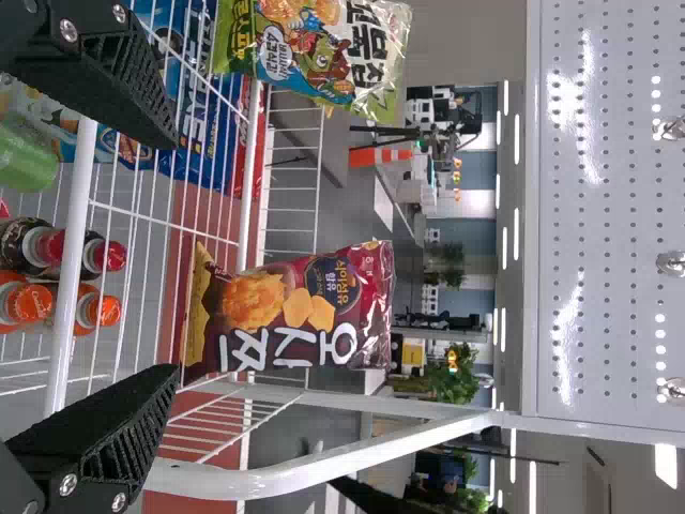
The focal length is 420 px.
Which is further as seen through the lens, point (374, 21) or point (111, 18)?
point (374, 21)

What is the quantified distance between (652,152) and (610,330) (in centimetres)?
19.0

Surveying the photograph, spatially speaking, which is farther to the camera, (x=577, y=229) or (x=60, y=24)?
(x=577, y=229)

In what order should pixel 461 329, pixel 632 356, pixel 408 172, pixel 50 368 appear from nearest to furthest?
pixel 50 368
pixel 632 356
pixel 461 329
pixel 408 172

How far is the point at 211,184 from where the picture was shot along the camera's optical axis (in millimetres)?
525

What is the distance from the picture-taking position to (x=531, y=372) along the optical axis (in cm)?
44.1

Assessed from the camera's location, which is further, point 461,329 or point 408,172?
point 408,172

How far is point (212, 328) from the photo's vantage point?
41.5 centimetres

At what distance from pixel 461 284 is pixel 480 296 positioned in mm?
355

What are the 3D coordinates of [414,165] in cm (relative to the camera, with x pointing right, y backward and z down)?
(102.5, -642.3, -135.8)

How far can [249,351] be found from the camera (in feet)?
1.373

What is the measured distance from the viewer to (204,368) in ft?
1.361

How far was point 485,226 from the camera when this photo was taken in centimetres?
719.3

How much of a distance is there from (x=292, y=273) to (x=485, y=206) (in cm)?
723.5

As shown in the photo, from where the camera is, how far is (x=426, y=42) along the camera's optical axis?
6.664 feet

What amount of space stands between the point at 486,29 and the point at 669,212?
1.797 m

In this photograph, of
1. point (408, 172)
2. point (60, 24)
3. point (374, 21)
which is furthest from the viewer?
point (408, 172)

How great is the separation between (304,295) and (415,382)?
21.373ft

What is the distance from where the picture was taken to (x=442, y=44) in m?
2.033

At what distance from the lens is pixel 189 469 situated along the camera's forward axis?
10.24 inches

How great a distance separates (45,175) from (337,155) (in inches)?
46.70

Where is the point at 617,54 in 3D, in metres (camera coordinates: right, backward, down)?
(0.292, -0.453, -0.218)

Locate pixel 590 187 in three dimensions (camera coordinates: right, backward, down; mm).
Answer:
(259, -447, -71)
